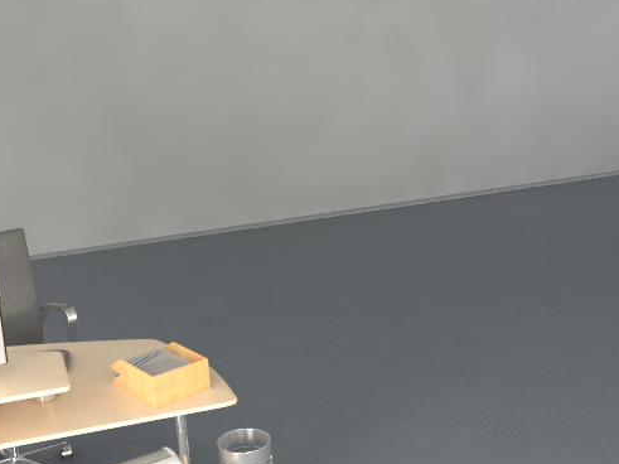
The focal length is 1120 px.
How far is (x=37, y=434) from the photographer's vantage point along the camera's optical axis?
370cm

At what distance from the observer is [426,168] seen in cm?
894

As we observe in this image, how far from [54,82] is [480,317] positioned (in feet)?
11.4

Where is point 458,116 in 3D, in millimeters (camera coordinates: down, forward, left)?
(-921, 8905, -1185)

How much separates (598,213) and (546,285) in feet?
5.44

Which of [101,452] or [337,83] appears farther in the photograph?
[337,83]

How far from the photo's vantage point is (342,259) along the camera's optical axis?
770 centimetres

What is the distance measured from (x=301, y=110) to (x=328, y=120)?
0.76 ft

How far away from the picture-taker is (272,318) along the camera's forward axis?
21.9 feet

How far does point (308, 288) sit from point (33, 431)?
357 cm

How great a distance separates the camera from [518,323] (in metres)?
6.37

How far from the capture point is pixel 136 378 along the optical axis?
390cm

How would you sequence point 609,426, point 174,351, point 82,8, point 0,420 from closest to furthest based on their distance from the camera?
1. point 0,420
2. point 174,351
3. point 609,426
4. point 82,8

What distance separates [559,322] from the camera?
6347 mm

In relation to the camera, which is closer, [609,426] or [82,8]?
[609,426]

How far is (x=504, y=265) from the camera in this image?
7.36 m

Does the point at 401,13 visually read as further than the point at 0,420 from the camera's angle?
Yes

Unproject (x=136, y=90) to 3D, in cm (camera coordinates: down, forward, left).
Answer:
(-103, 807, 126)

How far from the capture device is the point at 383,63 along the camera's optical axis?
8.60 m

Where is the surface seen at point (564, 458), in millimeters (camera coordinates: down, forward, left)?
(966, 4848, -1088)

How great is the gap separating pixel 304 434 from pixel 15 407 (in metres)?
1.67

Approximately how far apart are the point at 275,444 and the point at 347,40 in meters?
4.15

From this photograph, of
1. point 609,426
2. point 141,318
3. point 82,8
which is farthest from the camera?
point 82,8
